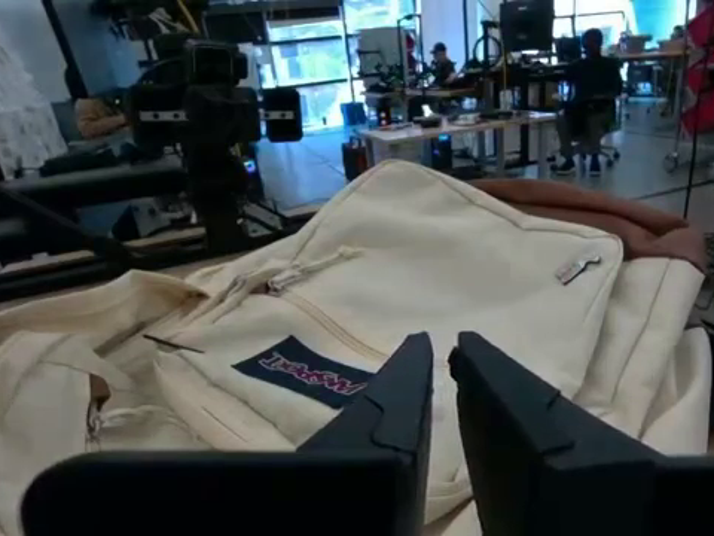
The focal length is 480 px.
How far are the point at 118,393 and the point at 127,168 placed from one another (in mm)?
913

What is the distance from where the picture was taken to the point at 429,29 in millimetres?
4674

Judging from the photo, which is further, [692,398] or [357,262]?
[357,262]

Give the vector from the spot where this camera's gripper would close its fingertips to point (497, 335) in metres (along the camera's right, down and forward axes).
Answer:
(0.074, 0.025, 0.204)

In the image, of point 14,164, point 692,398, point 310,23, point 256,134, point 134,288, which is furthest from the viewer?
point 310,23

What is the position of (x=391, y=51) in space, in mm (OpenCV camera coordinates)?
(335, -2049, 4568)

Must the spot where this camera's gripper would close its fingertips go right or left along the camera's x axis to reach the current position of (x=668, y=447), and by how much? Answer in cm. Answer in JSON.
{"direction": "right", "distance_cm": 14.5}

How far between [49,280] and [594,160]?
4.682 metres

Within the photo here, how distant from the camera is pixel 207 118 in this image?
0.552 metres

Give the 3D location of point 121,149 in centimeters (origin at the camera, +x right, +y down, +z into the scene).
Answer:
(-53.8, -27.1, 114.7)

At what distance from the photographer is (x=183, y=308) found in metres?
0.382

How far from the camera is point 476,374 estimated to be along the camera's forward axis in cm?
8.1

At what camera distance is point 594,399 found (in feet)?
0.874

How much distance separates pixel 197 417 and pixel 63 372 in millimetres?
74

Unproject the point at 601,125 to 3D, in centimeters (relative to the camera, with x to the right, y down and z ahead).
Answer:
(227.7, -132.3, 433.0)

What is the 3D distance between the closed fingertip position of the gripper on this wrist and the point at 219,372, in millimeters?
225

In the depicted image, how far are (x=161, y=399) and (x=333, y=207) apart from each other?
20.5 cm

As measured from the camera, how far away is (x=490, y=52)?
3.755 metres

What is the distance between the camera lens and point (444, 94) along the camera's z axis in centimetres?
424.0

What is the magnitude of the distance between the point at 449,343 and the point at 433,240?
0.098 meters

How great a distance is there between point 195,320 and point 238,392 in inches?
4.02

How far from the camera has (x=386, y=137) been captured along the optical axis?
313.6 centimetres

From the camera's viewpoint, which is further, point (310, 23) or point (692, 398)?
point (310, 23)

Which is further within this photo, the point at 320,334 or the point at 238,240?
the point at 238,240

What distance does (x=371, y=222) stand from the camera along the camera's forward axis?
1.324 ft

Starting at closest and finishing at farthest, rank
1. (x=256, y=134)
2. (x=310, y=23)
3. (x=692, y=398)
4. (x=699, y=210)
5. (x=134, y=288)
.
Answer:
1. (x=692, y=398)
2. (x=134, y=288)
3. (x=256, y=134)
4. (x=699, y=210)
5. (x=310, y=23)

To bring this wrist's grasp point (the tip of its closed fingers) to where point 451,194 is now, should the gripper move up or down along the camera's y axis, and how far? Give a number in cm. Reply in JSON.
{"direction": "up", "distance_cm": 8.3}
